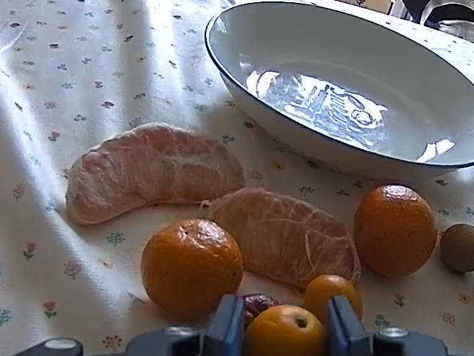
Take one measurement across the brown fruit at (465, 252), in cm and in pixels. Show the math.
True size ≈ 2.6 cm
Opposite edges: (460, 223), (469, 271)
Size in the image = √((469 − 460)² + (271 − 223)²) = 49 px
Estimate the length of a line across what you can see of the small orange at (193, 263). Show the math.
True size ≈ 3.9 cm
Opposite edges: (151, 300), (228, 234)
Size in the image = √((228 − 151)² + (300 − 234)²) = 101 px
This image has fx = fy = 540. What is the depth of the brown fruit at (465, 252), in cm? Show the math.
Depth = focal length × true size ÷ size in the image = 540 × 2.6 ÷ 49 = 28.7 cm
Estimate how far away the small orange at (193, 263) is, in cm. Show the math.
Depth = focal length × true size ÷ size in the image = 540 × 3.9 ÷ 101 = 20.9 cm
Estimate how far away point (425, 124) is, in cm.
38.7
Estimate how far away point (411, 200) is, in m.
0.249
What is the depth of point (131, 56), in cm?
35.3
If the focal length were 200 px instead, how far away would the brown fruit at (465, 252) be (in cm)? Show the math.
Depth = focal length × true size ÷ size in the image = 200 × 2.6 ÷ 49 = 10.6 cm
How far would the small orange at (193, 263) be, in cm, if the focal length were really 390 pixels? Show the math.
Depth = focal length × true size ÷ size in the image = 390 × 3.9 ÷ 101 = 15.1 cm
